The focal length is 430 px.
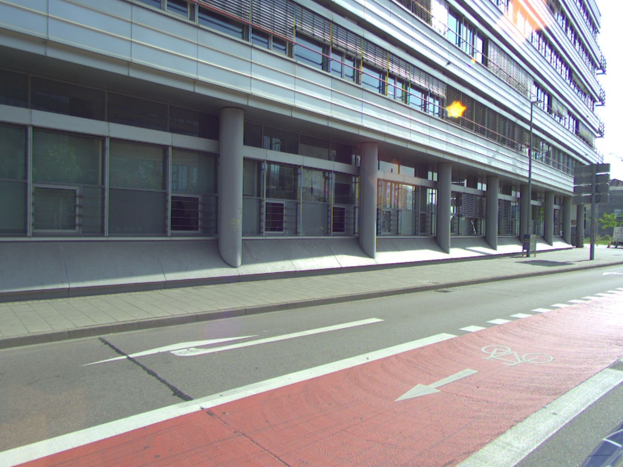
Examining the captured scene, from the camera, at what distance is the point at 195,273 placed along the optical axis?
9.83 metres

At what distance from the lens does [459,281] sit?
13.1m

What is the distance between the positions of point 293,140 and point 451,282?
20.5ft

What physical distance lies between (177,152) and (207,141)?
81 centimetres

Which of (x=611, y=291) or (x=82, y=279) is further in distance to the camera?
(x=611, y=291)

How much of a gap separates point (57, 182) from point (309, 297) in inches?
228

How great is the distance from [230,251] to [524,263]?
1484 centimetres

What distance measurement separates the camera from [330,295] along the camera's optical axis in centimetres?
929

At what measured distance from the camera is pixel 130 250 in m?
9.21

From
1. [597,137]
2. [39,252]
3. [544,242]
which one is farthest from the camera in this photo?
[597,137]

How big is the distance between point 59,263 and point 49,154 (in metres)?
2.33

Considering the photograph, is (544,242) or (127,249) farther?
(544,242)

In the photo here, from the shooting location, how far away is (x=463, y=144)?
1910 cm

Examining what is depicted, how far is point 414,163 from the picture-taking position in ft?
61.8

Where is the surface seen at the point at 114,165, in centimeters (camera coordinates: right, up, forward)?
(-460, 152, 955)

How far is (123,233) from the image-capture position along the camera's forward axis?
372 inches

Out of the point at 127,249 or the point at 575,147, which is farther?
the point at 575,147

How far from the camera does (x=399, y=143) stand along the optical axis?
15.4m

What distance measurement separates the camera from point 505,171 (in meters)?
23.7

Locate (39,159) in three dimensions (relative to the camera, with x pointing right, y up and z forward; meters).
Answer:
(-5.68, 1.49, 8.43)

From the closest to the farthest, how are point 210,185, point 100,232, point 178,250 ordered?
point 100,232 → point 178,250 → point 210,185

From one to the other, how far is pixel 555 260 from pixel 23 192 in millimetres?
23110

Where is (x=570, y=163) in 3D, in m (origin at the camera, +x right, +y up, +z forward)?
(20.17, 5.30, 35.09)
